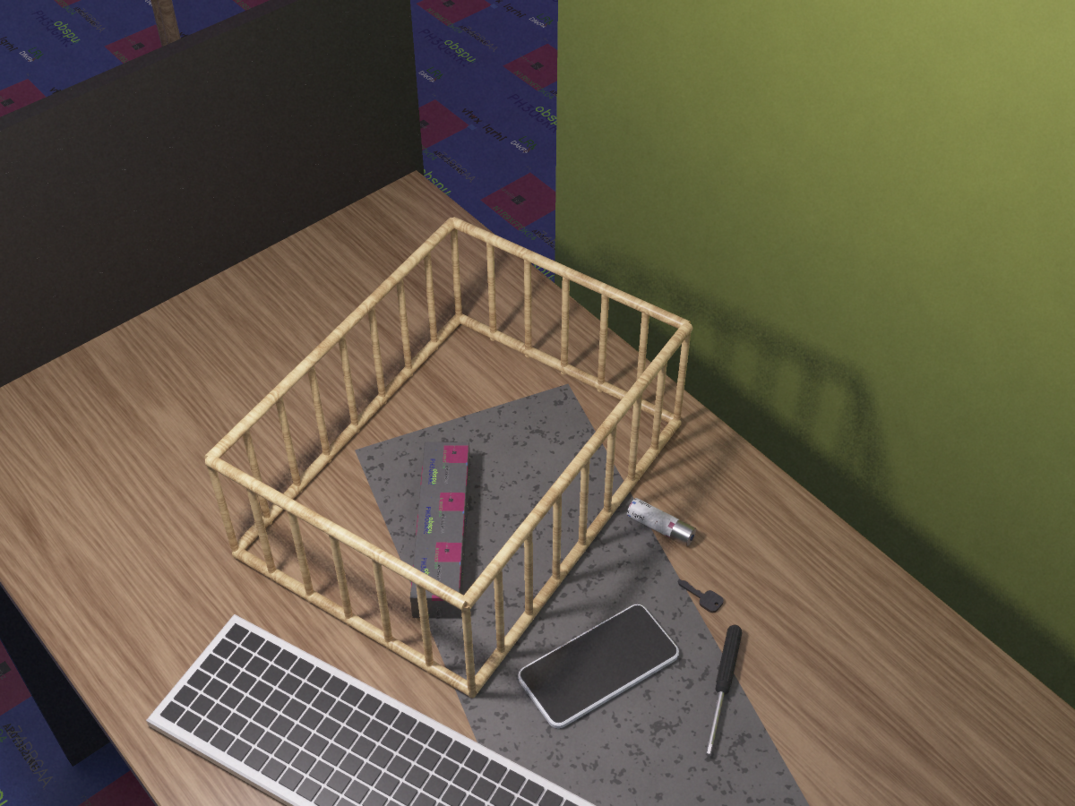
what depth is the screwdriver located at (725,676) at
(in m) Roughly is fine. 1.3 m
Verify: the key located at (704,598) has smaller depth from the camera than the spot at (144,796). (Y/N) Y
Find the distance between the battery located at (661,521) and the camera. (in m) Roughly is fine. 1.4 m
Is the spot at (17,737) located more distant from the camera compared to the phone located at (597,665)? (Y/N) Y
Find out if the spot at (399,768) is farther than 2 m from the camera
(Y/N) N
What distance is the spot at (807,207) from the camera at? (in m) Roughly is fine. 1.6 m
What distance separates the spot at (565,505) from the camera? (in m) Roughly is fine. 1.4 m
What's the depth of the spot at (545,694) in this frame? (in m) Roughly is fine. 1.3 m
